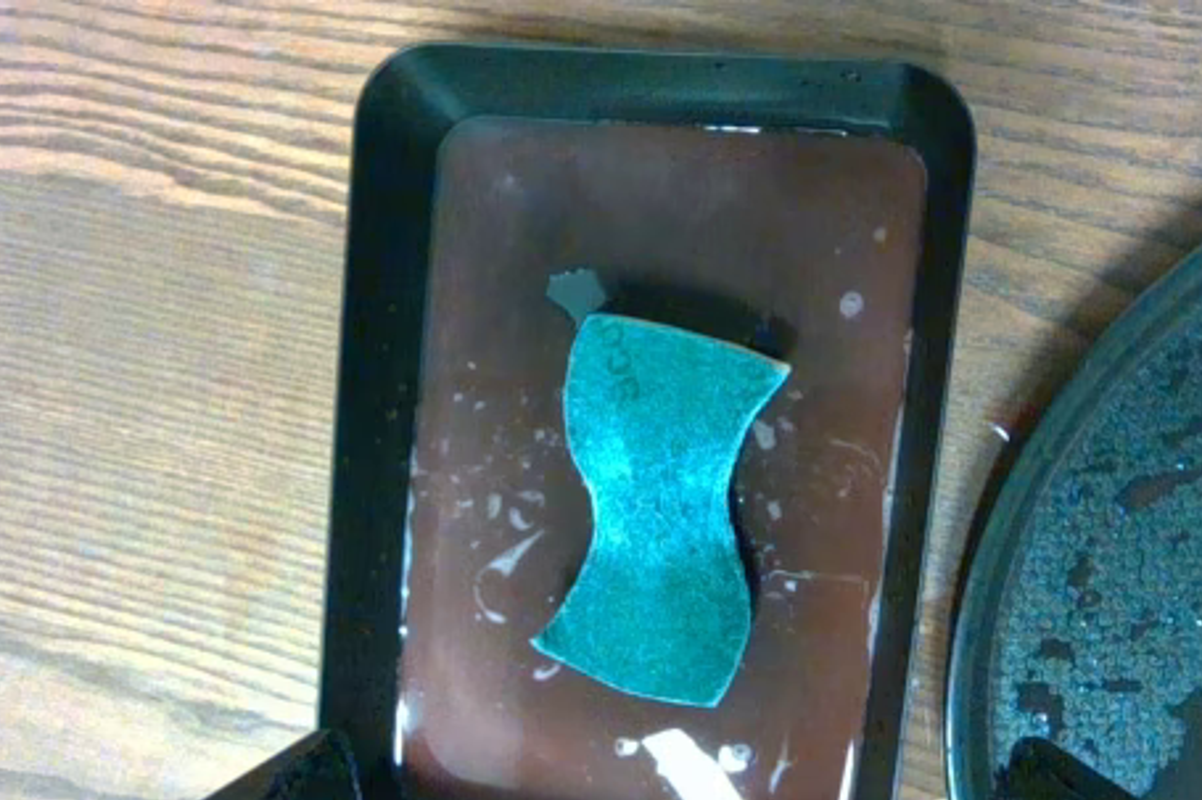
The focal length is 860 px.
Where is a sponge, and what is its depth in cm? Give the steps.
Pixel: (667, 386)
Opposite edges: (629, 693), (684, 330)
Size in the image = √((684 - 629)² + (693 - 330)²) = 367 px
Physical size ≈ 11.6 cm
Depth = focal length × physical size / size in the image = 860 × 11.6 / 367 = 27.2 cm
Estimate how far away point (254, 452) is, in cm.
32.5
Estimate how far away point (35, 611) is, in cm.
34.6
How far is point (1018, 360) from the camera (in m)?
0.280
